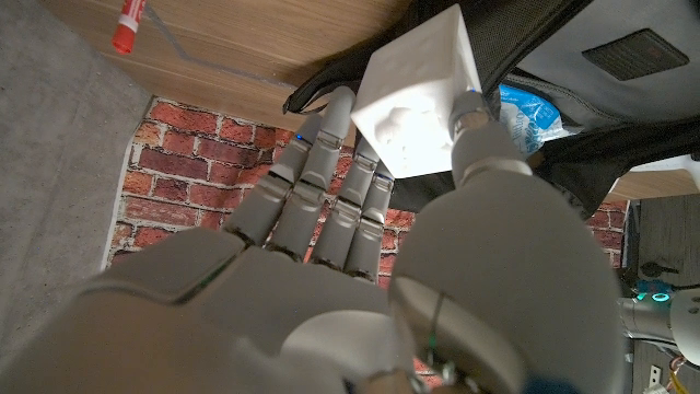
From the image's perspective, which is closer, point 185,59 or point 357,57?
point 357,57

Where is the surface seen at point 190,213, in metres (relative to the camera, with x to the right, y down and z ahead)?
(-0.506, 0.025, 0.753)

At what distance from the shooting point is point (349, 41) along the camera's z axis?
1.198 ft

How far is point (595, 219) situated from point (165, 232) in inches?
57.06

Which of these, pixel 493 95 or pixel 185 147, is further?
pixel 185 147

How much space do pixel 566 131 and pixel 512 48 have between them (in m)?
0.210

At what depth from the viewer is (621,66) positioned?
21.8 cm

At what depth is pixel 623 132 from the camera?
1.041 feet

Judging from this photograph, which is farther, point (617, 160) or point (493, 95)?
point (617, 160)

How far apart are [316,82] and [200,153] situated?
53.3 cm

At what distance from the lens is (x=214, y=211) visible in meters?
0.768

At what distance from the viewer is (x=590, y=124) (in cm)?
33.1

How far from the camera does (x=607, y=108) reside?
29.5 cm

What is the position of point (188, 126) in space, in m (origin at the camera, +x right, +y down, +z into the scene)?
(-0.510, -0.225, 0.749)

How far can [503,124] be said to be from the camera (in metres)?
0.341

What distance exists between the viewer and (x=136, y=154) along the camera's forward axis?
707 mm

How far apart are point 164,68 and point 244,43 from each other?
28.3 cm
